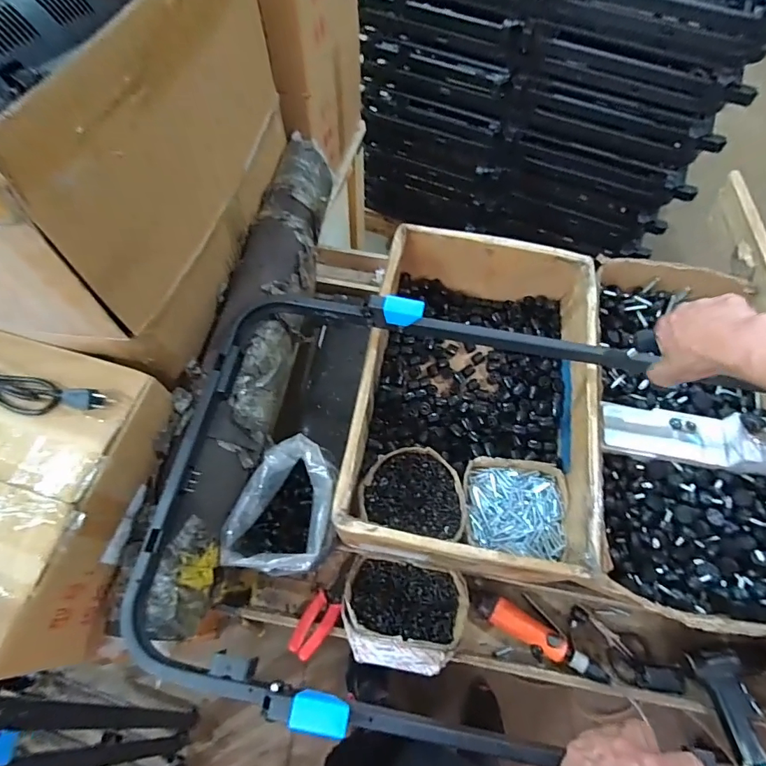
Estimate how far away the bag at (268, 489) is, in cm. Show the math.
Opposite edges: (294, 435), (293, 576)
Physical size parallel to the image plane: about 20.7 cm
Size in pixels = sqrt((294 - 293)^2 + (576 - 435)^2) = 141 px
Focal length: about 450 px
Depth = focal length * physical size / size in pixels = 450 * 20.7 / 141 = 66.1 cm
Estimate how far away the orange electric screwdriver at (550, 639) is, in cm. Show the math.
Opposite edges: (473, 596), (610, 682)
Physical size parallel to the image plane: about 24.5 cm
Size in pixels = sqrt((610 - 473)^2 + (682 - 596)^2) = 162 px
Depth = focal length * physical size / size in pixels = 450 * 24.5 / 162 = 68.1 cm
